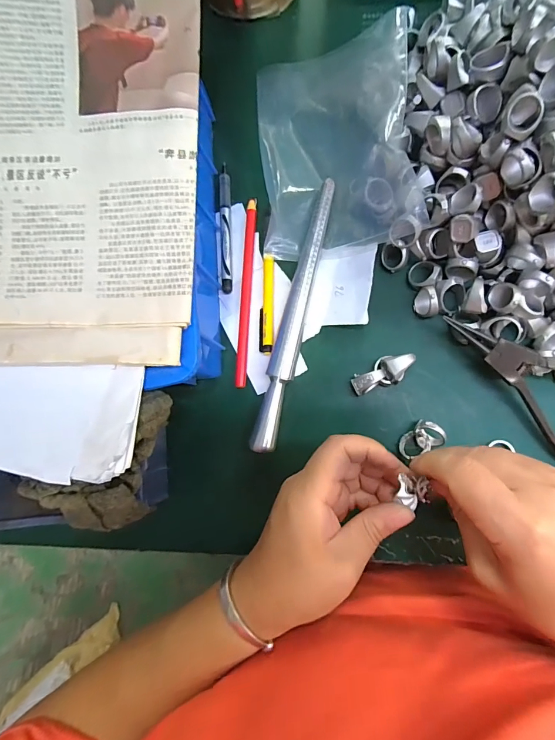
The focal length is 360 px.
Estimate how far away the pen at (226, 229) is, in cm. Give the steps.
Opposite edges: (223, 165), (226, 294)
Physical size across the line of sight ≈ 11.5 cm
Size in pixels = sqrt((226 - 223)^2 + (294 - 165)^2) = 129 px
Depth = focal length * physical size / size in pixels = 360 * 11.5 / 129 = 32.1 cm
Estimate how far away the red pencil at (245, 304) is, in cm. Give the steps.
Opposite edges: (252, 199), (240, 388)
Physical size across the line of sight ≈ 16.5 cm
Size in pixels = sqrt((252 - 240)^2 + (388 - 199)^2) = 189 px
Depth = focal length * physical size / size in pixels = 360 * 16.5 / 189 = 31.4 cm
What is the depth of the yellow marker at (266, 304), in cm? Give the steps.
Opposite edges: (267, 255), (266, 354)
Physical size across the line of sight ≈ 8.6 cm
Size in pixels = sqrt((267 - 266)^2 + (354 - 255)^2) = 99 px
Depth = focal length * physical size / size in pixels = 360 * 8.6 / 99 = 31.3 cm
